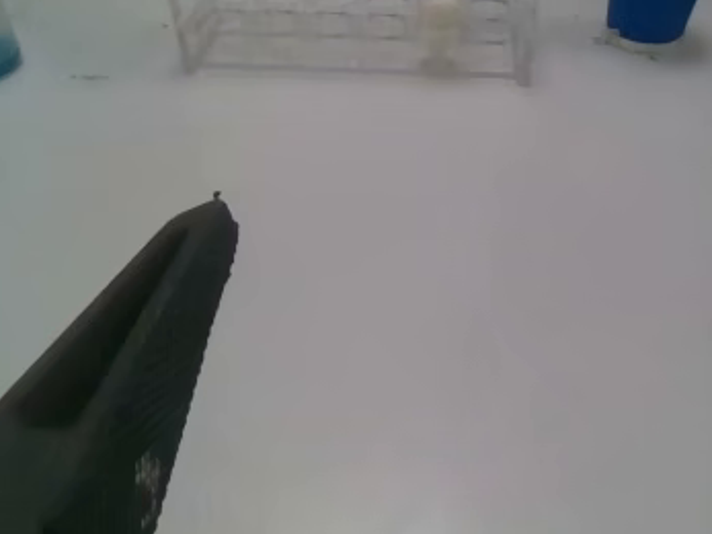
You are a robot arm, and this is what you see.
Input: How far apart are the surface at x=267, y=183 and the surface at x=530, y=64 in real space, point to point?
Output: Approx. 204 millimeters.
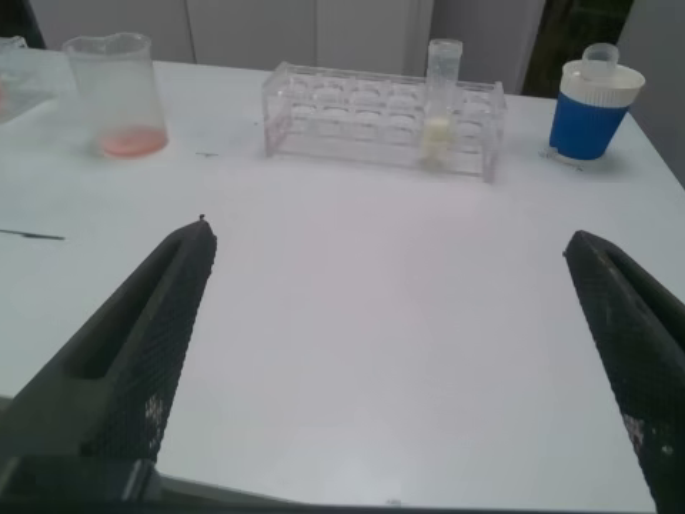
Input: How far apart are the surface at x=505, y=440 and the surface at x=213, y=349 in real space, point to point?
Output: Approx. 187 millimeters.
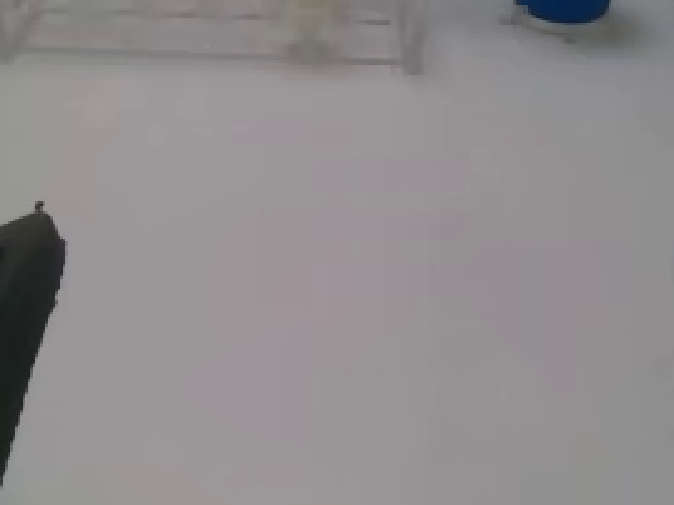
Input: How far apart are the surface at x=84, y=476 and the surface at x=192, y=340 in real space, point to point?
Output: Approx. 67 millimeters.
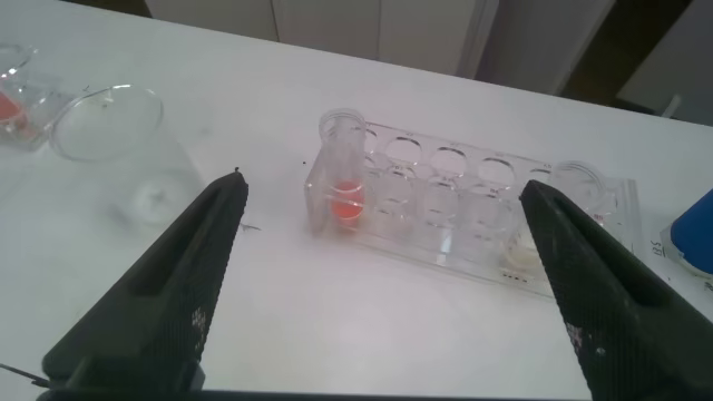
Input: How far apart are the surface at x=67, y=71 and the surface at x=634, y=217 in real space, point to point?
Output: Approx. 635 millimeters.
